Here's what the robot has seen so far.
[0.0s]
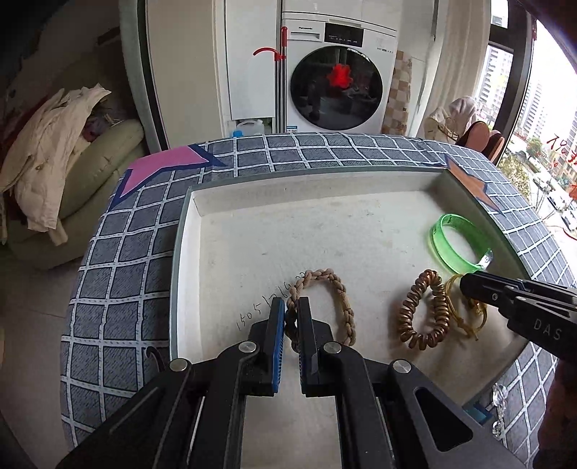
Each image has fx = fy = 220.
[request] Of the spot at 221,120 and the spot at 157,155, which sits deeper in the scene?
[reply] The spot at 221,120.
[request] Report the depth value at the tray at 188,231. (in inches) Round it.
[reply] 6 in.
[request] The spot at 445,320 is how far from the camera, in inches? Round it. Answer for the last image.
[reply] 5 in.
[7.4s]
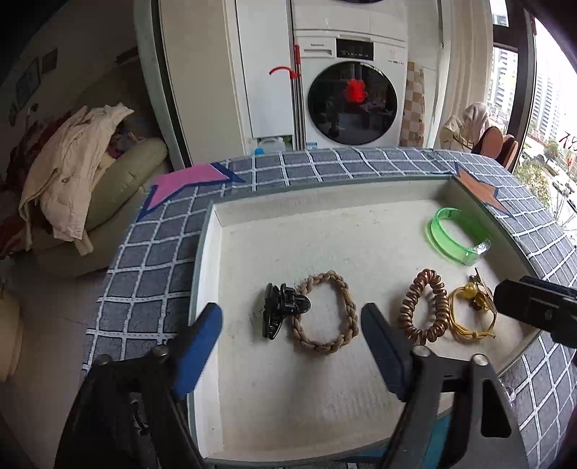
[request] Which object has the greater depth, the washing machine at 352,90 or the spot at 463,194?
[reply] The washing machine at 352,90.
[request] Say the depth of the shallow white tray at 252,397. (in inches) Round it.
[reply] 5 in.
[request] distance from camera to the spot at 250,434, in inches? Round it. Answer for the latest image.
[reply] 4 in.
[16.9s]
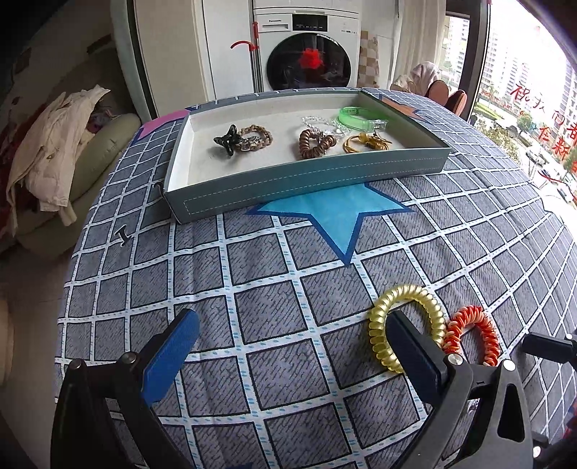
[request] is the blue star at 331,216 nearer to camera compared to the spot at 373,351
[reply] No.
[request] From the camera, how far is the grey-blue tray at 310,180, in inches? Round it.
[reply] 7 in.
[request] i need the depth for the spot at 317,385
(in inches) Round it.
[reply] 4 in.
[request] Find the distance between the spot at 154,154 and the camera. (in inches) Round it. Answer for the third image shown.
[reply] 10 in.
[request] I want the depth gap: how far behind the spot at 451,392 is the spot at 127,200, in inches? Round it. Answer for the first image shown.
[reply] 5 in.
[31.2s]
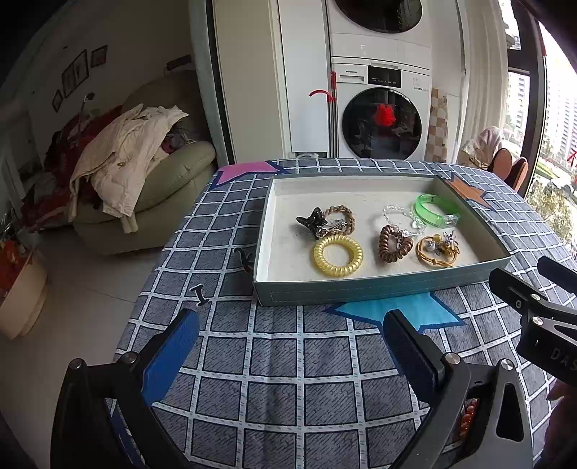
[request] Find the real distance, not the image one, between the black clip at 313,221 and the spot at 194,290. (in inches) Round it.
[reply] 6 in.
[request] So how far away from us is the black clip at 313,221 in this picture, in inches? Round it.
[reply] 10 in.
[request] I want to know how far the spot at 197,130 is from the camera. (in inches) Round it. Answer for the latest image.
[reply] 41 in.
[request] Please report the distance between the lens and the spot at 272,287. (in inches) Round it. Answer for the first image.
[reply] 6 in.
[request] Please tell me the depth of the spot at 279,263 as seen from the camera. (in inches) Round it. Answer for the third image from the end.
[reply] 7 in.
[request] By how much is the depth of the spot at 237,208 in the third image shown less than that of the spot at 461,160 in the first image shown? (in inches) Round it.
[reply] 6 in.
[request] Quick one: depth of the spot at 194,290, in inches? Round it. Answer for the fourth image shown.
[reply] 9 in.
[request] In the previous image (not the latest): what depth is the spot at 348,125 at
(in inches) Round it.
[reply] 10 in.
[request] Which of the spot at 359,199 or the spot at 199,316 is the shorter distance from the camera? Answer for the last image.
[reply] The spot at 199,316.
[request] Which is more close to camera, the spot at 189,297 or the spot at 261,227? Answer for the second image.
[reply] The spot at 189,297.
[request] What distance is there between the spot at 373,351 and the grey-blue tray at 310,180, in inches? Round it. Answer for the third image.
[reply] 5 in.
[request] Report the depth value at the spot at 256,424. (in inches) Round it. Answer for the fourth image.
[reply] 5 in.
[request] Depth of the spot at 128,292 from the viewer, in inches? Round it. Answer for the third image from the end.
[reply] 7 in.
